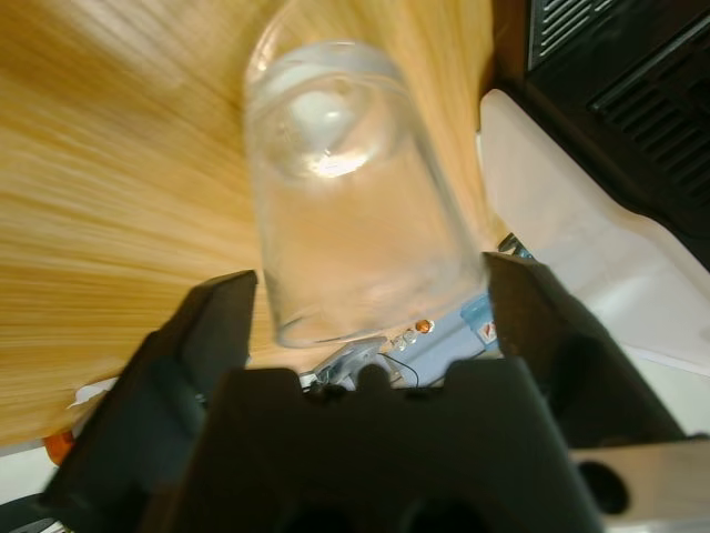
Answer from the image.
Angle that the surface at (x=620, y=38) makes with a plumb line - 1°
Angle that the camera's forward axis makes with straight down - 69°
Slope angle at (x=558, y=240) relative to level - 89°
